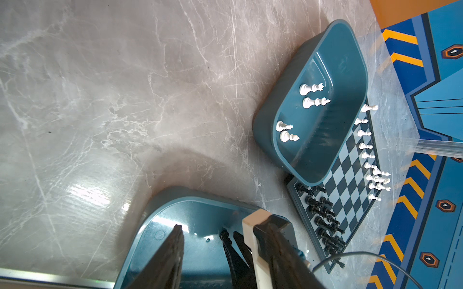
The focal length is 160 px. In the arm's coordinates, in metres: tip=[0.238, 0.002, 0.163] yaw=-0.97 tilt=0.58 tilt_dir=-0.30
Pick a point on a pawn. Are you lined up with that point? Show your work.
Pawn: pixel (285, 136)
Going straight down, the gripper lands at: (174, 168)
Error right in the picture ≈ 0.201 m
Error up in the picture ≈ 0.033 m
Picture right, in the arm's axes = (cos(yaw), sin(yaw)) = (cos(-0.97), sin(-0.97)) = (0.565, -0.825)
Picture up, in the arm's axes = (-sin(yaw), cos(yaw)) = (0.825, 0.565)
Move = error right × picture right + error up × picture up = 0.201 × (0.565, -0.825) + 0.033 × (0.825, 0.565) = (0.141, -0.147) m
New position = tip + move = (0.238, 0.002) + (0.141, -0.147) = (0.379, -0.145) m
Length of the move = √(0.141² + (-0.147)²) = 0.204 m
Lined up (within 0.02 m)? 0.204 ≥ 0.02, so no
